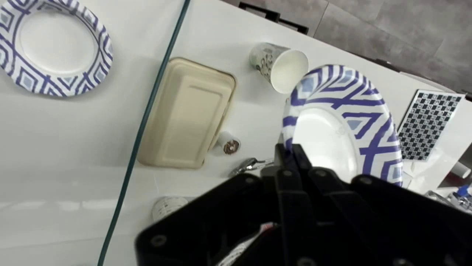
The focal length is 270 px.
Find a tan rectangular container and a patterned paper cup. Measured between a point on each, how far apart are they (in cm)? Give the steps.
Tan rectangular container: pixel (190, 116), depth ≈ 51.8 cm
Patterned paper cup: pixel (276, 66), depth ≈ 50.1 cm
Difference across the image ≈ 18.8 cm
Depth difference = 51.8 − 50.1 = 1.7 cm
Total distance = √(difference across the image² + depth difference²) = √(18.8² + 1.7²) = 18.9 cm
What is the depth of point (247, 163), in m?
0.752
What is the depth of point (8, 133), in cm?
46.4
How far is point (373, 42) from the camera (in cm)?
192.2
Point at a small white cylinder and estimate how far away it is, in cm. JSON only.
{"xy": [224, 139], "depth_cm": 63.2}
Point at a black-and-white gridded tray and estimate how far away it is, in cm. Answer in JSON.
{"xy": [427, 126], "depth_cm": 102.7}
